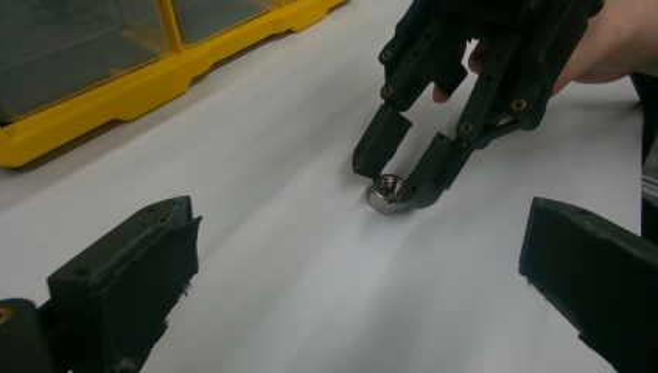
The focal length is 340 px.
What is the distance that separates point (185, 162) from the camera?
21.5 cm

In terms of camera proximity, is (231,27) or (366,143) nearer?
(366,143)

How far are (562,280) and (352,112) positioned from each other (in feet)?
0.685

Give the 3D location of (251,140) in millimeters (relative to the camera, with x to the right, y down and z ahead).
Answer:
(-54, -32, 232)

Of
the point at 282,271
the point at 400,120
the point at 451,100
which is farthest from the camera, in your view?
the point at 451,100

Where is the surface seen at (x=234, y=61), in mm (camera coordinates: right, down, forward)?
(-84, -111, 299)

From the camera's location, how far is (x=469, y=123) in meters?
0.153

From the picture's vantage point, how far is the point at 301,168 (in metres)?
0.218

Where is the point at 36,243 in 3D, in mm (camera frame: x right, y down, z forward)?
(-150, 29, 171)

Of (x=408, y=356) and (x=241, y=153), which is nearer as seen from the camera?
(x=408, y=356)

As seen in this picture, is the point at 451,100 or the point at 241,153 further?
the point at 451,100

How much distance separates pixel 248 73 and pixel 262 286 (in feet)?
0.632

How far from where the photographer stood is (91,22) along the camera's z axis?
0.669 feet

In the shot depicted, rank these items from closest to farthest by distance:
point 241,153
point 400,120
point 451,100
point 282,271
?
point 282,271
point 400,120
point 241,153
point 451,100

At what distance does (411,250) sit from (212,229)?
109 millimetres

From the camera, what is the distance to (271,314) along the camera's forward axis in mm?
156

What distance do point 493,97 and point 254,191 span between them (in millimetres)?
136

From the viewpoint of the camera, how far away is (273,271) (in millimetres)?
170

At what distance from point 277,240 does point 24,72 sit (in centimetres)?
17.2

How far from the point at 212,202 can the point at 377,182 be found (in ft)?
0.316

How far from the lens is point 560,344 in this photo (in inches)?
6.09

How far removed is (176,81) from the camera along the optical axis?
252 mm

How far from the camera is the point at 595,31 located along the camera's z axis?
16.9cm
